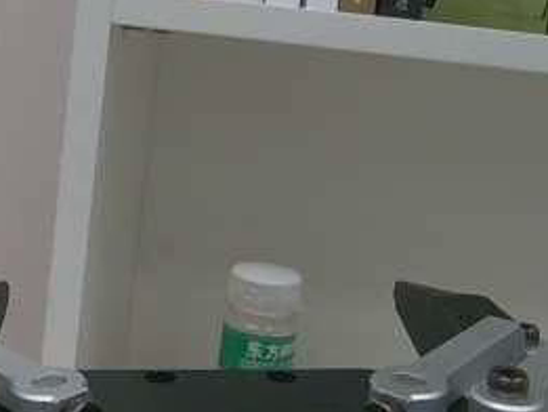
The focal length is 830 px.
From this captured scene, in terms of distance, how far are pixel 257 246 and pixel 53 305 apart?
26.7cm

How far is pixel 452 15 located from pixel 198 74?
0.684 ft

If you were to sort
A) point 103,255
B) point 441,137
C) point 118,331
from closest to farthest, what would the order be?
1. point 103,255
2. point 118,331
3. point 441,137

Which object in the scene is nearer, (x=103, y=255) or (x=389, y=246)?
(x=103, y=255)

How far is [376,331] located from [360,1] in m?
0.317

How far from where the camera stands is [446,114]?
2.152 ft

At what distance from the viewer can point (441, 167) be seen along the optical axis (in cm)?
66.4

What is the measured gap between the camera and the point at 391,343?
68.9 centimetres

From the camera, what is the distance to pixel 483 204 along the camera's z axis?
0.670 metres

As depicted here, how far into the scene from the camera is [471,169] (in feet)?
2.181

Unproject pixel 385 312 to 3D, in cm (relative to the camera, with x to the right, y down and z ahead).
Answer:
(8.5, 8.2, 68.3)

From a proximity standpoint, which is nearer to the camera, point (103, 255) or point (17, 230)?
point (103, 255)

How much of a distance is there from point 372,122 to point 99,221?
276 millimetres

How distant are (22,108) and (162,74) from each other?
120mm

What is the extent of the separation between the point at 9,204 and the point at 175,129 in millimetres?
153

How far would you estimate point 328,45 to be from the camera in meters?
0.405

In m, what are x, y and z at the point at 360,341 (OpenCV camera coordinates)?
(0.066, 0.106, 0.689)

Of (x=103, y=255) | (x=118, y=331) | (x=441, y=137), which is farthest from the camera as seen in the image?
(x=441, y=137)

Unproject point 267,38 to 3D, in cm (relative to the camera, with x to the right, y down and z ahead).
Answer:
(-0.3, -8.2, 40.3)

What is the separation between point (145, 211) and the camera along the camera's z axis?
662 millimetres

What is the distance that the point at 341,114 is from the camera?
2.144ft

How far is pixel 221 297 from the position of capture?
67.8 cm

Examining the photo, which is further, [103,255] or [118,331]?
[118,331]
